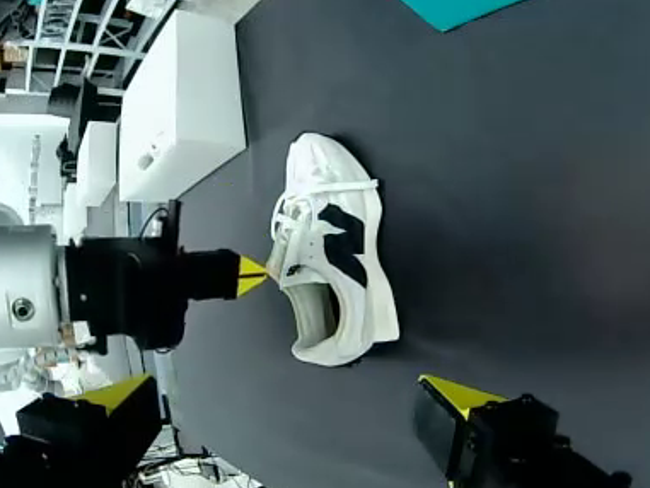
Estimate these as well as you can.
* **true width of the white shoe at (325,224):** 12.6cm
